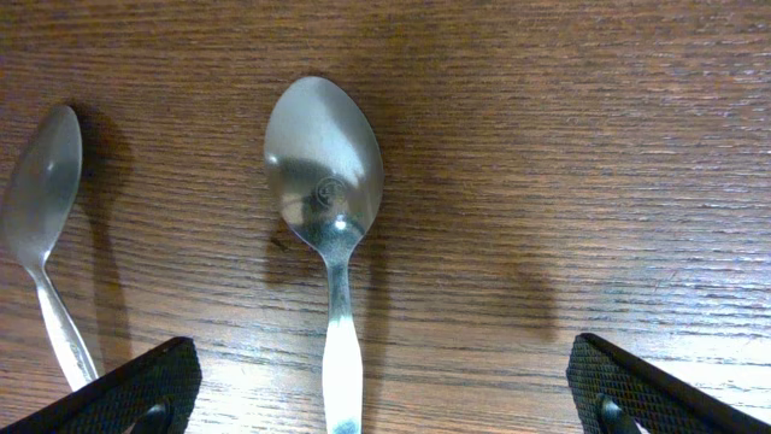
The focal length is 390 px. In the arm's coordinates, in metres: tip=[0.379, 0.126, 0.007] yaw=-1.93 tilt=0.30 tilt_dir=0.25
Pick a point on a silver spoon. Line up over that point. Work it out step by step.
Silver spoon: at (41, 191)
Going straight down, the gripper lands at: (393, 326)
Error right in the image ≈ -0.092 m
Error up in the image ≈ 0.037 m
Image right, in the arm's axes = (cos(yaw), sin(yaw)) = (cos(-1.93), sin(-1.93)) = (-0.352, -0.936)
Image up, in the arm's axes = (-sin(yaw), cos(yaw)) = (0.936, -0.352)
Move = error right * image right + error up * image up = -0.092 * (-0.352, -0.936) + 0.037 * (0.936, -0.352) = (0.067, 0.073) m
Goal = tip + move = (0.379, 0.126) + (0.067, 0.073) = (0.446, 0.199) m
Distance to move = sqrt(0.067^2 + 0.073^2) = 0.099 m
Lined up before moving (within 0.02 m)? 0.099 >= 0.02, so no
